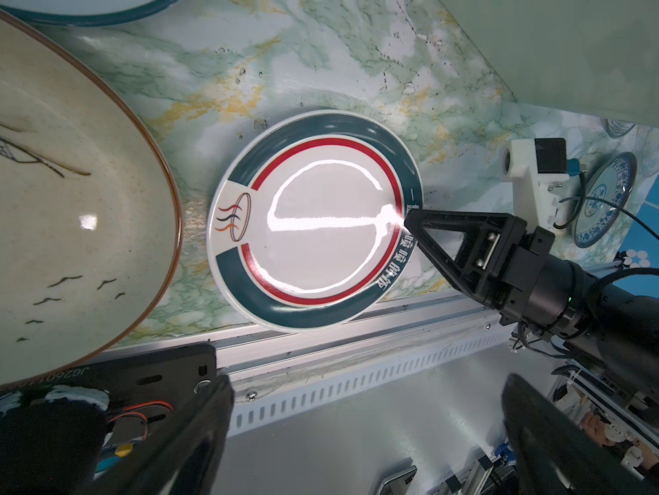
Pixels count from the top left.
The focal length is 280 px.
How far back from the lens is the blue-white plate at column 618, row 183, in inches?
16.3 inches
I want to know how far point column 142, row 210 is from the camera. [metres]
0.181 metres
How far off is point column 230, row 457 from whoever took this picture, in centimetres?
32.2 centimetres
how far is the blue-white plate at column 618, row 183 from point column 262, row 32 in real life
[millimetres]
592 millimetres
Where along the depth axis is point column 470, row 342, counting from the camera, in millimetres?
429 millimetres
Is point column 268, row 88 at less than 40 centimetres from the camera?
yes
